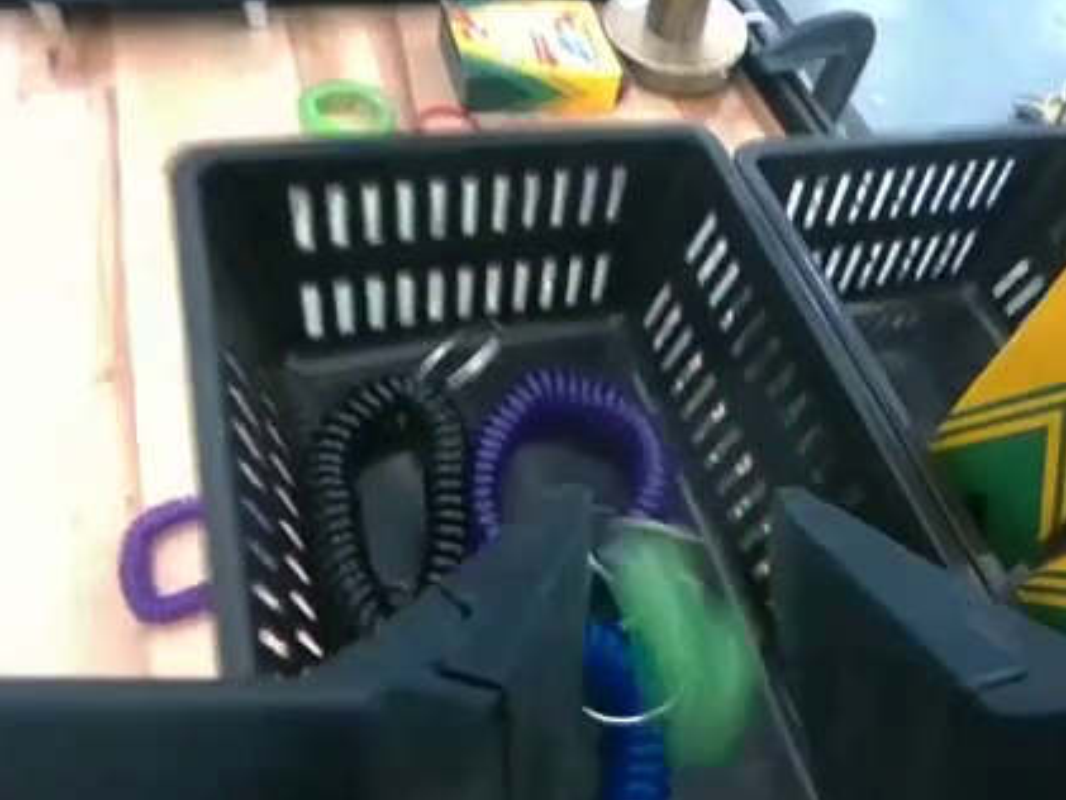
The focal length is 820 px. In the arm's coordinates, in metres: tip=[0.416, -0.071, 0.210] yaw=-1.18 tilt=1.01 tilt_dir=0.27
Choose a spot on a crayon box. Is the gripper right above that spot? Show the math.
Crayon box: at (530, 49)
Going straight down, the gripper lands at: (610, 658)
Error right in the picture ≈ -0.029 m
Error up in the picture ≈ 0.396 m
Picture right, in the arm's axes = (cos(yaw), sin(yaw)) = (cos(-1.18), sin(-1.18)) = (0.381, -0.925)
Picture up, in the arm's axes = (-sin(yaw), cos(yaw)) = (0.925, 0.381)
Move = error right · picture right + error up · picture up = -0.029 · (0.381, -0.925) + 0.396 · (0.925, 0.381) = (0.355, 0.178) m
Goal = tip + move = (0.416, -0.071) + (0.355, 0.178) = (0.771, 0.107) m
Distance to move = √(0.355² + 0.178²) = 0.397 m
Lined up (within 0.02 m)? 0.397 ≥ 0.02, so no
